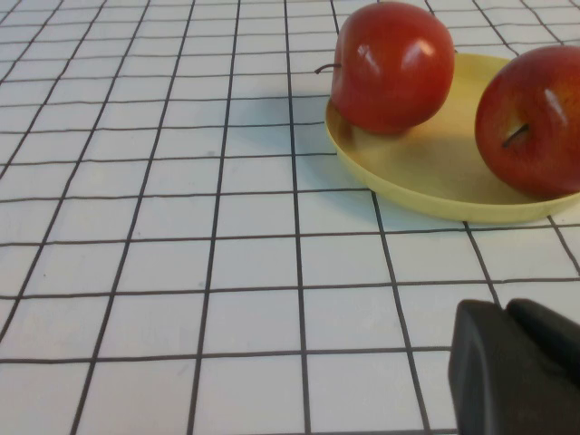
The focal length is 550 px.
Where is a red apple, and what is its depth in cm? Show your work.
Location: (528, 111)
Edge pixels: (527, 53), (527, 192)
Size in the image = 192 - 53 = 139 px
Real size ≈ 7.5 cm
Depth = focal length · real size / size in the image = 550 · 7.5 / 139 = 29.7 cm
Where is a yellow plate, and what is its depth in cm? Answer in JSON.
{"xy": [430, 169], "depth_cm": 35.2}
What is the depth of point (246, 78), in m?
0.455
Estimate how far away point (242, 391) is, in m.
0.240
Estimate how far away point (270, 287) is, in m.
0.284
